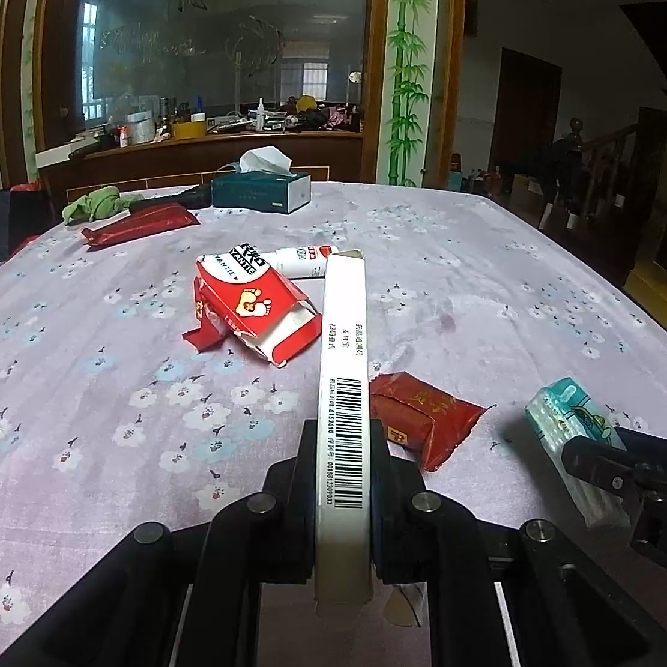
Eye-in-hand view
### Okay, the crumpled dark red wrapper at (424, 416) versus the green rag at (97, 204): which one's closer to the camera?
The crumpled dark red wrapper sits closer.

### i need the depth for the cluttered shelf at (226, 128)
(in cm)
Somewhere near 99.3 centimeters.

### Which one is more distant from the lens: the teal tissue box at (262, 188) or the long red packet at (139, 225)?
The more distant is the teal tissue box.

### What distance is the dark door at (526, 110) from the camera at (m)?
That's 3.770 meters.

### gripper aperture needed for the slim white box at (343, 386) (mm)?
roughly 14 millimeters

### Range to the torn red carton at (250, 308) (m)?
Maybe 0.241 meters.

